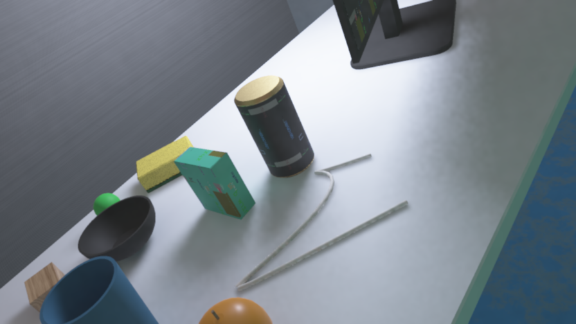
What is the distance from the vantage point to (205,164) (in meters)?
0.500

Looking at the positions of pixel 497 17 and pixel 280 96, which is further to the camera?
pixel 497 17

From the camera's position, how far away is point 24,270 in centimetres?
63.3

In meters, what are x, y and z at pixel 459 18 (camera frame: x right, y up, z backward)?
(0.299, 0.248, -0.748)

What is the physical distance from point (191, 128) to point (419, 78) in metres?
0.415

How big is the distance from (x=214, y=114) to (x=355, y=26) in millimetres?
388

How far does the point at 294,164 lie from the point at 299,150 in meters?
0.020

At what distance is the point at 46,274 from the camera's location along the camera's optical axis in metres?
0.548

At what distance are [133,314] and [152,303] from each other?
0.107m

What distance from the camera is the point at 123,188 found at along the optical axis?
28.42 inches

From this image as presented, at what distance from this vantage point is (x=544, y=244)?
1.289m

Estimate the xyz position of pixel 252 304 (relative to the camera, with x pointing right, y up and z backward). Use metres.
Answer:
(-0.029, -0.119, -0.359)

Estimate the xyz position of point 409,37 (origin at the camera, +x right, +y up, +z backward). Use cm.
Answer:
(20.9, 21.4, -74.2)

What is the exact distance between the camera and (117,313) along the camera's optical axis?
1.179 feet

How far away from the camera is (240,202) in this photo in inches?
20.89

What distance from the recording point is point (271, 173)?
57.9 cm

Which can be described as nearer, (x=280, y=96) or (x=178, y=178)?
(x=280, y=96)

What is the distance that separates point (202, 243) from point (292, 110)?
0.196 meters

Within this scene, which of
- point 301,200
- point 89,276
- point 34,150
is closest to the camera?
point 89,276

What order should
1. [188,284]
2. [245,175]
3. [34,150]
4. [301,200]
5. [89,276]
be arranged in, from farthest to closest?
[34,150]
[245,175]
[301,200]
[188,284]
[89,276]

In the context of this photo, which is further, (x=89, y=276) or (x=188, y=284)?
(x=188, y=284)

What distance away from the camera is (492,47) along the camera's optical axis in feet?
2.079

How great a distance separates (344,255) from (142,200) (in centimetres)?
31.0
